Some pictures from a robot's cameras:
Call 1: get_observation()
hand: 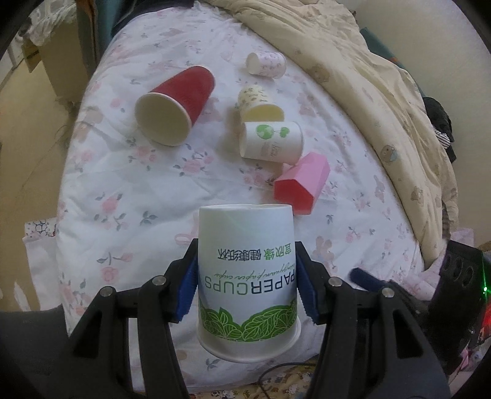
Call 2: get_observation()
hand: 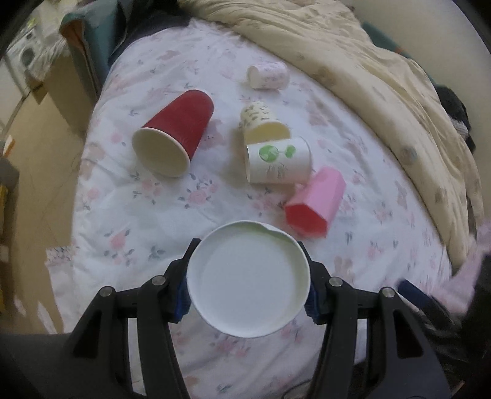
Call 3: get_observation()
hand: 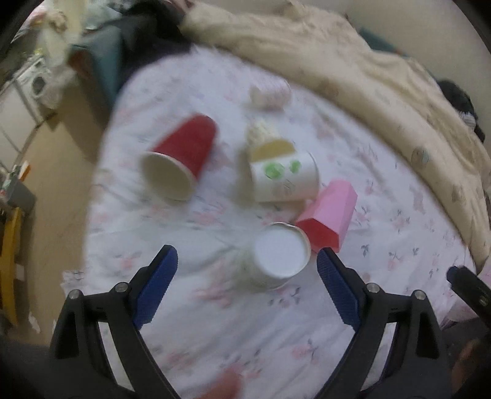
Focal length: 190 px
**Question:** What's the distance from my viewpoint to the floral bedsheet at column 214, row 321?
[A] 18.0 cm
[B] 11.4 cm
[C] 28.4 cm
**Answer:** [A] 18.0 cm

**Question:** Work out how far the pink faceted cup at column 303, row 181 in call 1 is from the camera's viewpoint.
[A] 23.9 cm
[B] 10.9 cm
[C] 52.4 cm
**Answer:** [A] 23.9 cm

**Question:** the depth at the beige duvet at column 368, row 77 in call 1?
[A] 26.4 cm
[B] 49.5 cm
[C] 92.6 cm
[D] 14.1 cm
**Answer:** [B] 49.5 cm

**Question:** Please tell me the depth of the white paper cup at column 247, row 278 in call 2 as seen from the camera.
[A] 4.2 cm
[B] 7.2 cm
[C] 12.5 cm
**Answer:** [B] 7.2 cm

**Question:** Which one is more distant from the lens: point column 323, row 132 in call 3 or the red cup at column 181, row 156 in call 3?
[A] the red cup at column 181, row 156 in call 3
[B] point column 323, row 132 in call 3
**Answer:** [B] point column 323, row 132 in call 3

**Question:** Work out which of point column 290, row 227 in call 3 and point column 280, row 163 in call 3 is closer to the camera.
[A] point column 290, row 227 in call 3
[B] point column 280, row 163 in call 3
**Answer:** [A] point column 290, row 227 in call 3

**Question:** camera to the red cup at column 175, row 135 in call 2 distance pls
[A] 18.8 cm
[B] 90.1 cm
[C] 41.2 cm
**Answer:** [A] 18.8 cm

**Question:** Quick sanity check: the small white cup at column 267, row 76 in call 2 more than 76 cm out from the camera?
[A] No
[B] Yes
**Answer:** [A] No

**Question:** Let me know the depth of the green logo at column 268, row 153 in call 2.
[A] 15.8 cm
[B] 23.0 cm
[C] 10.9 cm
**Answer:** [B] 23.0 cm

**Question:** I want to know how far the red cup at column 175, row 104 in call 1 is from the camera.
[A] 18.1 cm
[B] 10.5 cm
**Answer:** [A] 18.1 cm

